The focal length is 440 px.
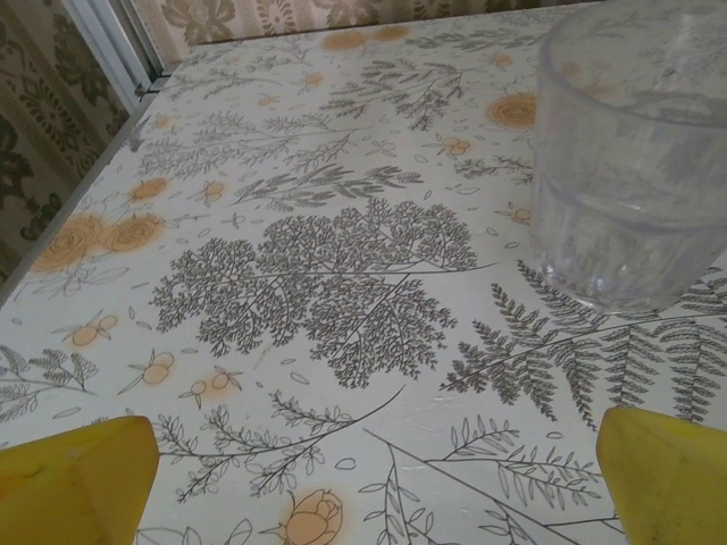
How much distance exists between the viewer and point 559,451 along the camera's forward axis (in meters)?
0.146

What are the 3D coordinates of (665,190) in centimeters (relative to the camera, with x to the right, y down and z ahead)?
(8.5, -2.4, 12.5)

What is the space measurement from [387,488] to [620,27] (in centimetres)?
17.6

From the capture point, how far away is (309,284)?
0.209 metres

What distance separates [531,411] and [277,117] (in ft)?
0.830

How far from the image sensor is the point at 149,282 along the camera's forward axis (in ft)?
0.738

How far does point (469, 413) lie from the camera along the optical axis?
0.520ft

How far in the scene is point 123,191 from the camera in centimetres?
28.0

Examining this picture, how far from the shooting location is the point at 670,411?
149mm

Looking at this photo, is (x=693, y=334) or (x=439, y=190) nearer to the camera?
(x=693, y=334)

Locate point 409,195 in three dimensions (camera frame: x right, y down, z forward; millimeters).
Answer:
(23, -42, 239)

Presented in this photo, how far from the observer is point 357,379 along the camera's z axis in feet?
0.569

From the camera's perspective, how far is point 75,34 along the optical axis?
14.83 inches

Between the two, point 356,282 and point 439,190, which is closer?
point 356,282

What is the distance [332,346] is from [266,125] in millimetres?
189

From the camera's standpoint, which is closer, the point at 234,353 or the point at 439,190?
the point at 234,353

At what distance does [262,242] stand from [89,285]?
0.093 metres

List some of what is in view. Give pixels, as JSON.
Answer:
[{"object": "clear glass", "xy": [636, 147]}]
